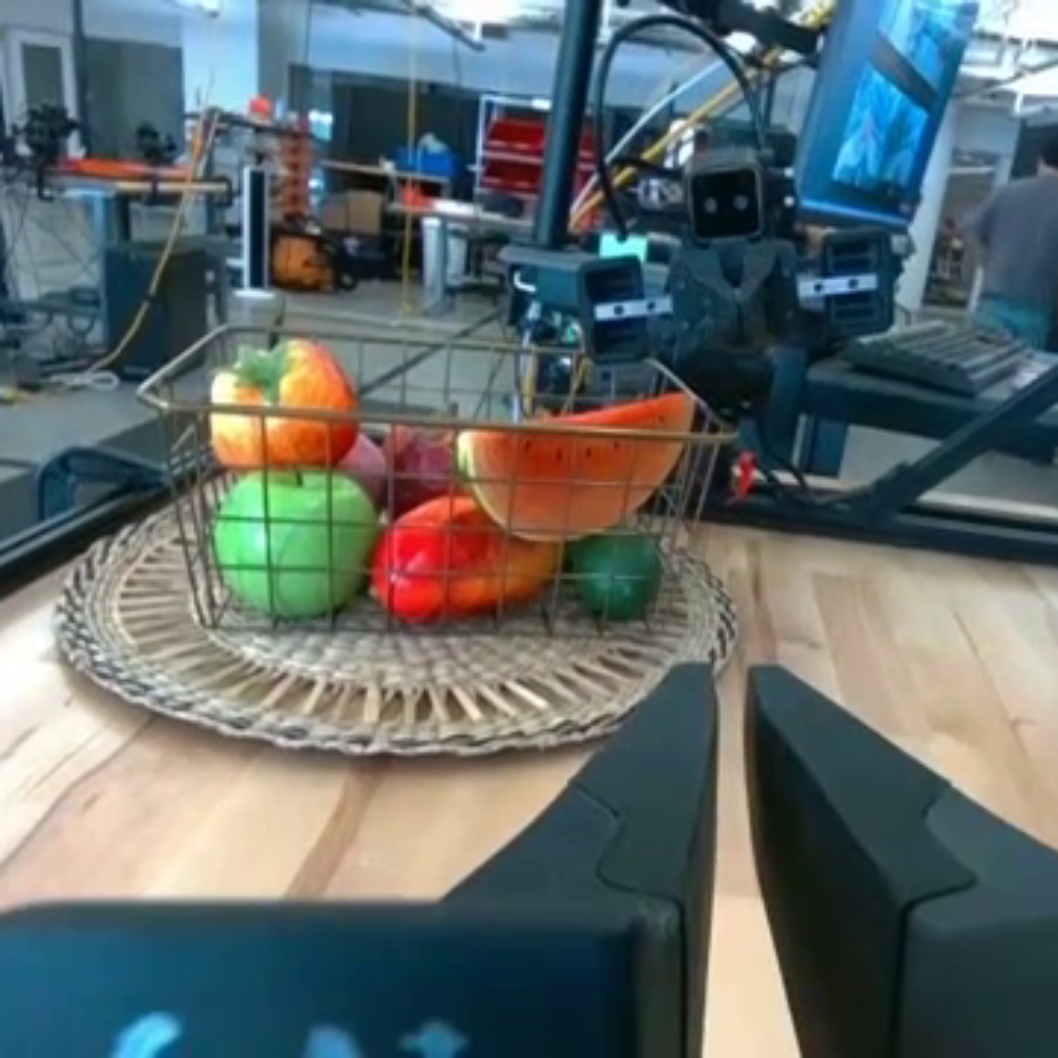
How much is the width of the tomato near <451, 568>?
My estimate is 4.9 centimeters.
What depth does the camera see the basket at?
Roughly 41.1 centimeters from the viewpoint.
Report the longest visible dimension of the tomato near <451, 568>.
Maybe 7.9 centimeters.
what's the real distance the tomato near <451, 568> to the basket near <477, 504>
Around 3.2 centimeters, point to point.
